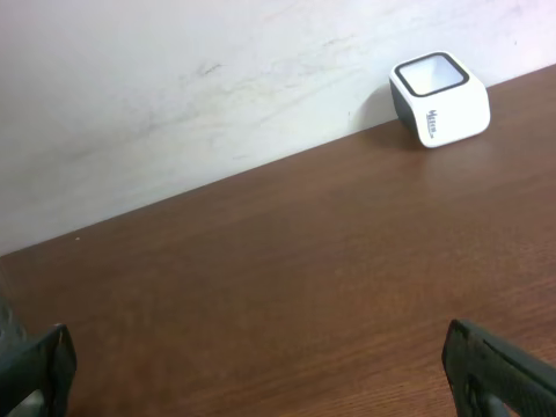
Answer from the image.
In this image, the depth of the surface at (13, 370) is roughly 7.0 cm.
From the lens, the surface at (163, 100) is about 57.1 cm away.
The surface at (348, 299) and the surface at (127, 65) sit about 45.6 cm from each other.
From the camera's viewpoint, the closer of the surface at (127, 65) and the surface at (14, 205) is the surface at (127, 65).
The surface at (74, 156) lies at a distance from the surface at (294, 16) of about 40.9 cm.
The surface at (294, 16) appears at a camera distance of 53.4 cm.
